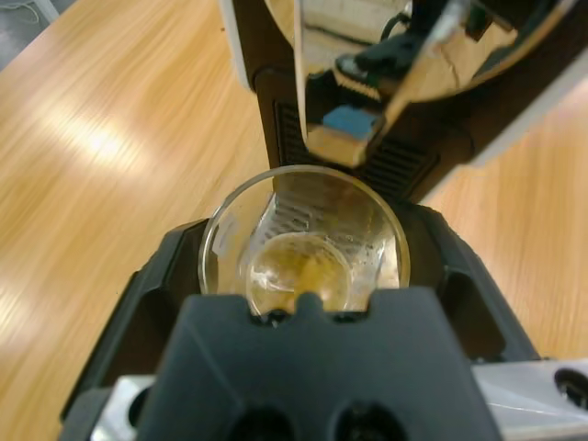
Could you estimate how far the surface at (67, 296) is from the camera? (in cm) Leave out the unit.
19.3
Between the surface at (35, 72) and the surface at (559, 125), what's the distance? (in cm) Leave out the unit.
52.2
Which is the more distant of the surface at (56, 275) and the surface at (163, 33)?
surface at (163, 33)
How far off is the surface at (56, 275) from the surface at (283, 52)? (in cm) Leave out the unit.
22.1
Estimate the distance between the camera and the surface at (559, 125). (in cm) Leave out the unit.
25.7
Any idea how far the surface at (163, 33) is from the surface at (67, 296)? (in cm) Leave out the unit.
27.2
